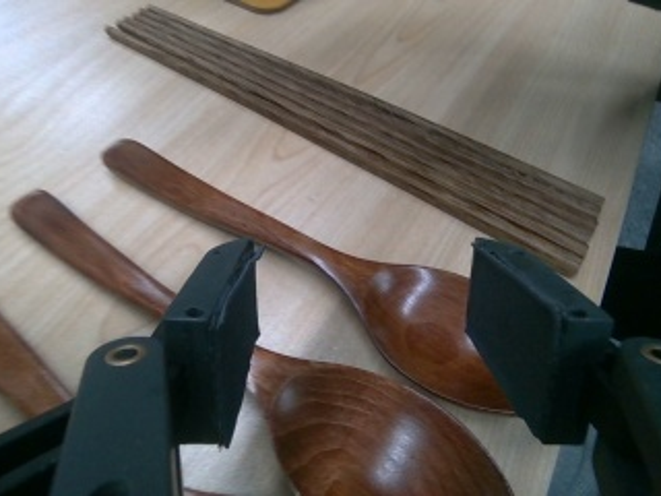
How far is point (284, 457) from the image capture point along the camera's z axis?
11.4 centimetres

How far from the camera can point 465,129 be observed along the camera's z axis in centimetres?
20.9

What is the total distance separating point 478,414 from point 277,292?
2.87 inches

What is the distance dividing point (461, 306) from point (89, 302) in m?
0.121

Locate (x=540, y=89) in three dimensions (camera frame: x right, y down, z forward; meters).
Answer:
(0.108, -0.082, 0.234)

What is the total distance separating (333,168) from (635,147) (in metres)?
0.142

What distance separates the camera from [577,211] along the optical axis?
17.7 centimetres

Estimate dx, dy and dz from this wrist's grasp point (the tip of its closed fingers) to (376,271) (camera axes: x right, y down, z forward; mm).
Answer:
(10, 1, 39)

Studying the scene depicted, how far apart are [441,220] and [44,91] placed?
18.9 cm

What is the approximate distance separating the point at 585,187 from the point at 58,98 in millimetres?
238

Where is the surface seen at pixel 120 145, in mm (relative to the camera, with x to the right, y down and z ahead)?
(-84, -41, 176)

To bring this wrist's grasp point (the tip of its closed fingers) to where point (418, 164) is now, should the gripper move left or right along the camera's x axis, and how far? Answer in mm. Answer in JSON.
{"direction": "right", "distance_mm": 30}

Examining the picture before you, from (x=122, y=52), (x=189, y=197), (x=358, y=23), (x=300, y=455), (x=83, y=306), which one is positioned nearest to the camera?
(x=300, y=455)

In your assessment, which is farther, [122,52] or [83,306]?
[122,52]

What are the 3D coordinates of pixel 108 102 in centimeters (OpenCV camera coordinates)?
(-10.2, -6.7, 20.3)

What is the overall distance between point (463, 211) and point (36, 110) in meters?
0.191

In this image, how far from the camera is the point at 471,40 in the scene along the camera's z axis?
25.8cm

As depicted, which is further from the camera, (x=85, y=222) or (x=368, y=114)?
(x=368, y=114)

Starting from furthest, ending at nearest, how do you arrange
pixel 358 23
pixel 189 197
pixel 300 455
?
1. pixel 358 23
2. pixel 189 197
3. pixel 300 455

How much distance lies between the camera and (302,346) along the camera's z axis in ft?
0.468

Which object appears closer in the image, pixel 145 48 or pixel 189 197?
pixel 189 197

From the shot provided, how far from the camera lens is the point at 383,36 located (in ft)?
0.830

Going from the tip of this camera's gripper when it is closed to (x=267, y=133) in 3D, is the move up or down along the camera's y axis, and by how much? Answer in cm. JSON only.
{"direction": "up", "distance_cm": 5.9}

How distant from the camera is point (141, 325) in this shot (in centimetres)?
14.2

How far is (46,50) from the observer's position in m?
0.221

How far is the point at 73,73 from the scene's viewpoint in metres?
0.213

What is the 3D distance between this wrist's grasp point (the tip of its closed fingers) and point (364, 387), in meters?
0.033
